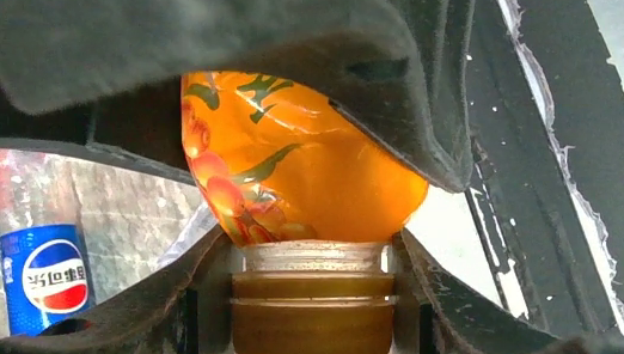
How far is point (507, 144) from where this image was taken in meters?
0.343

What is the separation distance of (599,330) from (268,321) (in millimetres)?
286

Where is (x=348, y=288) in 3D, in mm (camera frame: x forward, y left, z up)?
(113, -8, -25)

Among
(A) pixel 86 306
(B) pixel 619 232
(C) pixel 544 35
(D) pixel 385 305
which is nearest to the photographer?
(D) pixel 385 305

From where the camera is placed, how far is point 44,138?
0.328ft

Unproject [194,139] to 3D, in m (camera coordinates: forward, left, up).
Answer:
(0.120, 0.027, 0.009)

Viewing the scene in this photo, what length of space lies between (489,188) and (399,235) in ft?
0.777

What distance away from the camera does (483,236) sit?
0.343 meters

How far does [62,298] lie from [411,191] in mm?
337

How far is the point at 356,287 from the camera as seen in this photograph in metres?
0.114

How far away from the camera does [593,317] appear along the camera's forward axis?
1.040 feet

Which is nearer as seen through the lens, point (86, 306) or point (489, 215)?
point (489, 215)

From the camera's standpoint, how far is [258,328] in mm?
114

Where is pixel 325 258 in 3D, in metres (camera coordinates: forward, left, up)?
(0.113, -0.003, -0.018)

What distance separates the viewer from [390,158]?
0.369 feet

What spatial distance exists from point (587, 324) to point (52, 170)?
427mm

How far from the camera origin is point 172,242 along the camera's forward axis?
40.8cm

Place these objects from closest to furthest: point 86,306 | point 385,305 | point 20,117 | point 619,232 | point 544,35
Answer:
point 20,117 → point 385,305 → point 619,232 → point 544,35 → point 86,306

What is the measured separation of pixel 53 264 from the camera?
0.379 m

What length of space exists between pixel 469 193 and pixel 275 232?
0.859 feet

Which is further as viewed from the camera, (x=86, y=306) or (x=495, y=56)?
(x=86, y=306)
